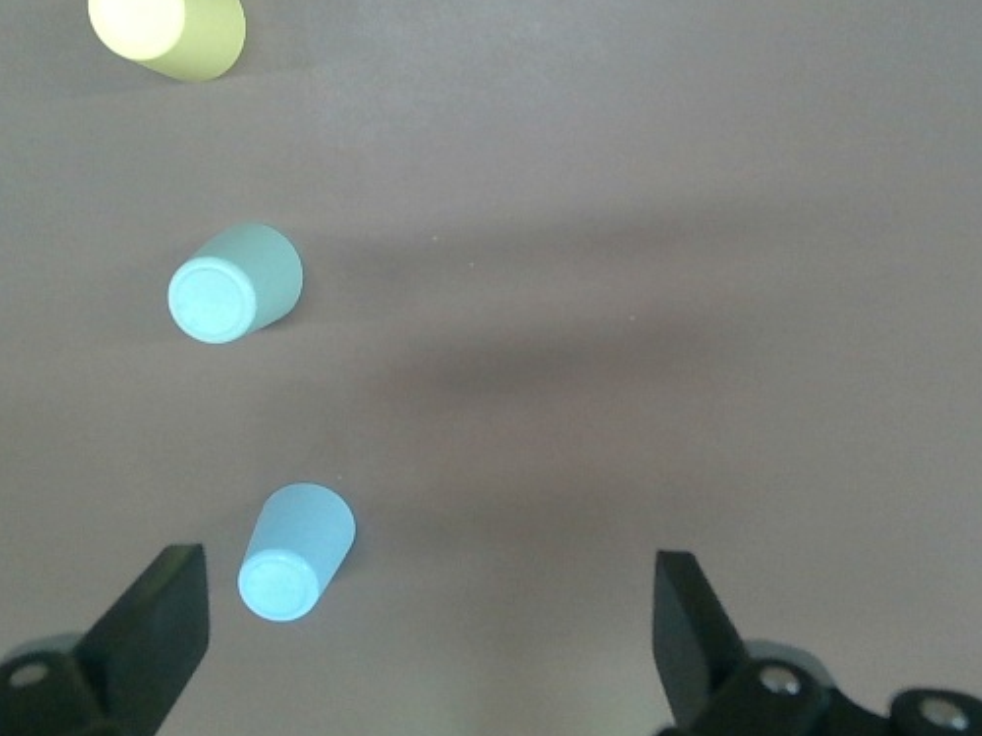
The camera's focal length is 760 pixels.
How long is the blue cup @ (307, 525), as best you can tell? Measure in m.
0.102 metres.

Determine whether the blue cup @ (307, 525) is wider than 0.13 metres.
No.

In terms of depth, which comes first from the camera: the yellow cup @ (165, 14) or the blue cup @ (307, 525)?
The yellow cup.

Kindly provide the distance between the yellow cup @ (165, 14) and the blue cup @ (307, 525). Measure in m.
0.356 metres.

